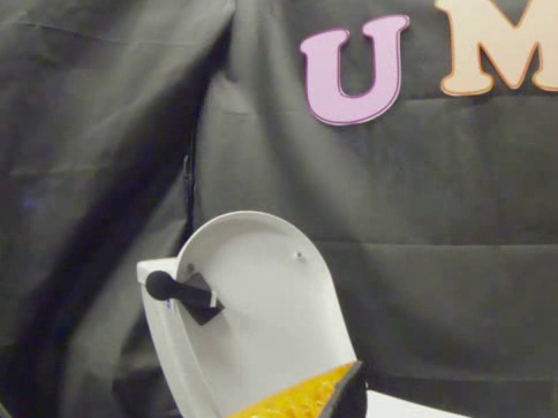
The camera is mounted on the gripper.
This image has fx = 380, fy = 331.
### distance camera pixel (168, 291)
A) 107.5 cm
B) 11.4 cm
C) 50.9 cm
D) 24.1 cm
C

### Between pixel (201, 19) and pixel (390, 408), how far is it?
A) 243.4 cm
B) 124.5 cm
B

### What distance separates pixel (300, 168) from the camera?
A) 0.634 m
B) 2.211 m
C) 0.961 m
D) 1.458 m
C

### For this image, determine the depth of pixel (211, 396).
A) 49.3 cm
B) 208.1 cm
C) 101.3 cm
A

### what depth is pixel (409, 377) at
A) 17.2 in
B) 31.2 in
B

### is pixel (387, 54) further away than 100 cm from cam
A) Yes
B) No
B

